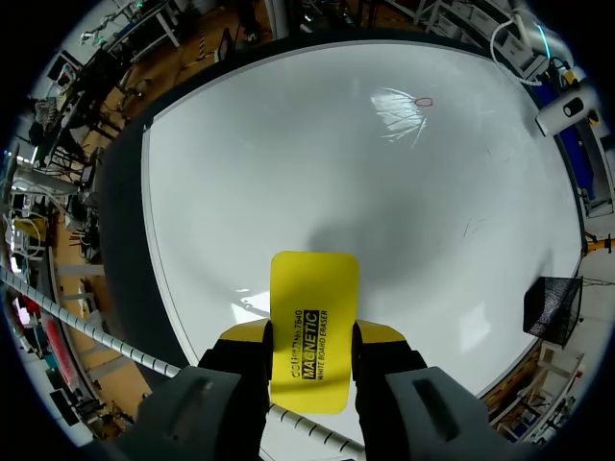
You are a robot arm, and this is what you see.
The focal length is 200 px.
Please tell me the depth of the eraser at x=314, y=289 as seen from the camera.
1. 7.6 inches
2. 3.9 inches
2
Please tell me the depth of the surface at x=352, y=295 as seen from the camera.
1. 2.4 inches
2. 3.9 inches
2
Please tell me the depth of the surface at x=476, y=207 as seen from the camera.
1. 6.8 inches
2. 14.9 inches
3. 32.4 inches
1
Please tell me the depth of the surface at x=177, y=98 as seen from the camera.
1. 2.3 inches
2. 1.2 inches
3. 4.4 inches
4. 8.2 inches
4
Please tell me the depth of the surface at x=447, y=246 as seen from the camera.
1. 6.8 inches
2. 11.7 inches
1
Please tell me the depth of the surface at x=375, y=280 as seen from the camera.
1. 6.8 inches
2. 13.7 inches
1
